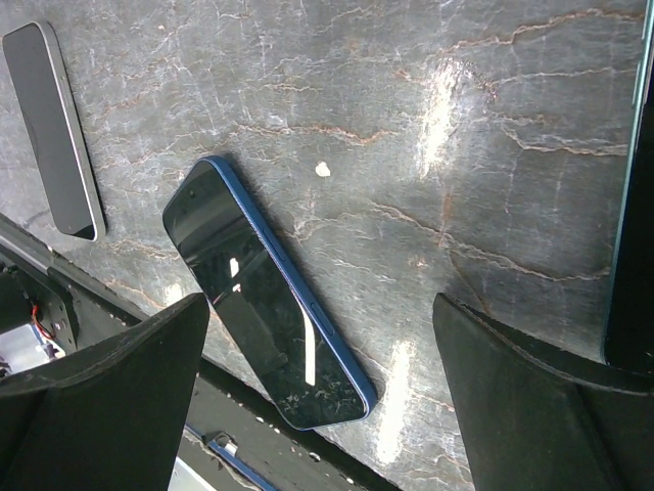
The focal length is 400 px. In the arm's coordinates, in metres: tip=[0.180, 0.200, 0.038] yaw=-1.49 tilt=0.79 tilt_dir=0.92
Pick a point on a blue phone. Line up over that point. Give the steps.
Blue phone: at (627, 347)
Going straight down, the gripper lands at: (360, 275)
Gap right in the picture ≈ 0.093 m
Gap up in the picture ≈ 0.005 m (measured in the arm's xy plane; from this camera angle, the point appears below the landing spot)
Picture right, in the arm's axes = (cos(yaw), sin(yaw)) = (cos(-1.49), sin(-1.49)) = (0.081, -0.997)
Picture up, in the arm's axes = (-sin(yaw), cos(yaw)) = (0.997, 0.081)
Move = gap right × picture right + gap up × picture up = 0.093 × (0.081, -0.997) + 0.005 × (0.997, 0.081) = (0.013, -0.092) m
Goal = tip + move = (0.180, 0.200) + (0.013, -0.092) = (0.193, 0.108) m
Length of the move = √(0.013² + (-0.092)²) = 0.093 m
Lined up already (within 0.02 m)? 0.093 ≥ 0.02, so no
